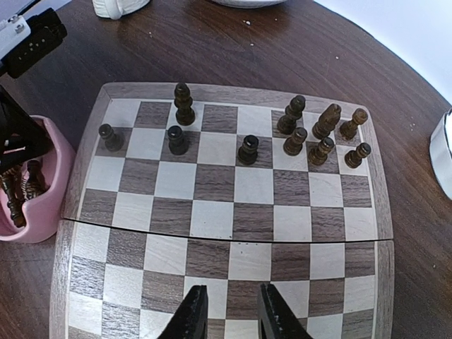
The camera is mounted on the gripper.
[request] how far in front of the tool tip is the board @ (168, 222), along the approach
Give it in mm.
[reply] About 77 mm
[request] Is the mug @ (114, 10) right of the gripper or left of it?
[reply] Left
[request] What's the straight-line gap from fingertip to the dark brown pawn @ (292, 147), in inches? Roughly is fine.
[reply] About 5 in
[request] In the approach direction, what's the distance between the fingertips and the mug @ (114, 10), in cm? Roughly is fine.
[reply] About 26 cm
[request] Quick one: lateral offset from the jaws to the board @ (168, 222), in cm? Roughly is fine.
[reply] 5 cm left
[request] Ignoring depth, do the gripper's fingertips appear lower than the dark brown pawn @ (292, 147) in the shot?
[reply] Yes
